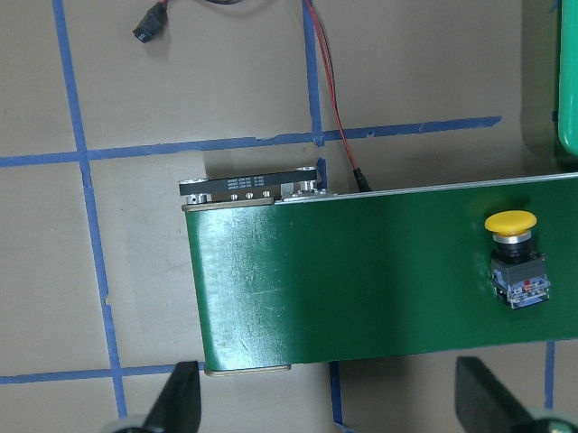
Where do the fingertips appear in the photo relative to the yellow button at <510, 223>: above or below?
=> below
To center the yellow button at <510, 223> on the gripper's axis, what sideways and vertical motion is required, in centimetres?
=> right: 16.9 centimetres and up: 3.2 centimetres
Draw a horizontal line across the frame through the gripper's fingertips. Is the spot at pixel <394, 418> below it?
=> yes
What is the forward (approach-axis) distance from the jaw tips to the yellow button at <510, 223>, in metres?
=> 0.195 metres
